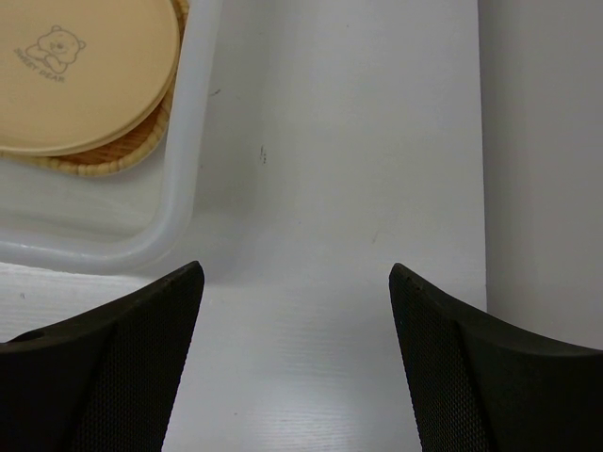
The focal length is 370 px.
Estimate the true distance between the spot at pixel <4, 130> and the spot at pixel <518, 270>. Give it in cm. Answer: 46.5 cm
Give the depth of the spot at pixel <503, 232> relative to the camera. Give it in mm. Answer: 381 mm
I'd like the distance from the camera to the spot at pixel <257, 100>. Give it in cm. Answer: 35.6 cm
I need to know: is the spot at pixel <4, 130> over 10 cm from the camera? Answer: Yes
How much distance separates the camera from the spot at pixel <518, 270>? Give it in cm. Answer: 36.6 cm
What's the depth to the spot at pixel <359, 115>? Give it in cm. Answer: 37.3 cm
